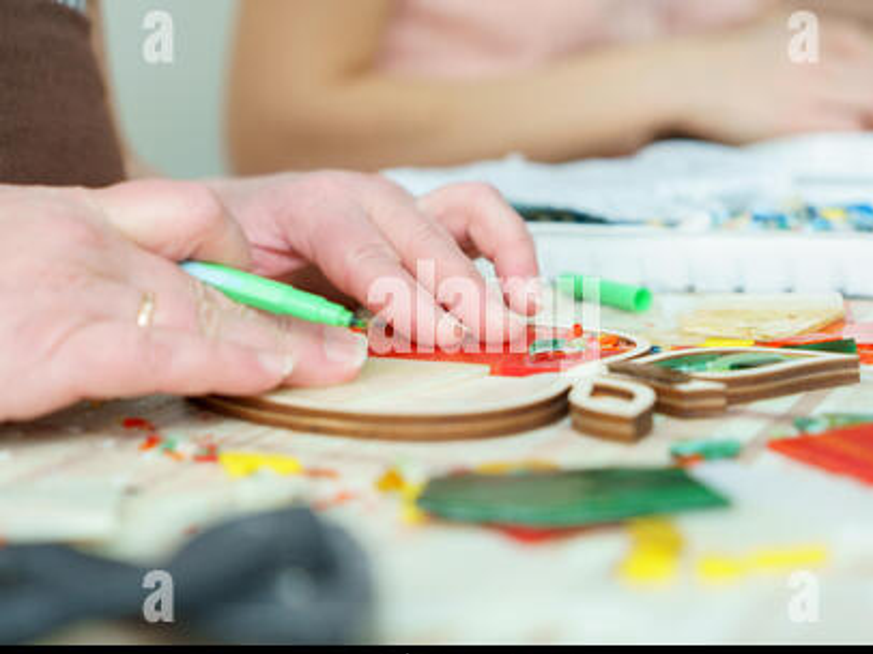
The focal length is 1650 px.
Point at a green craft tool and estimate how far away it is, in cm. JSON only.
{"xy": [272, 295], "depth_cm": 53.8}
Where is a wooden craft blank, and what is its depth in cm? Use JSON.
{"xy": [416, 401], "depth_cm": 51.0}
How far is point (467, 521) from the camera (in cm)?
42.8
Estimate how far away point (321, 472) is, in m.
0.468
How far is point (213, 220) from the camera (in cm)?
53.6
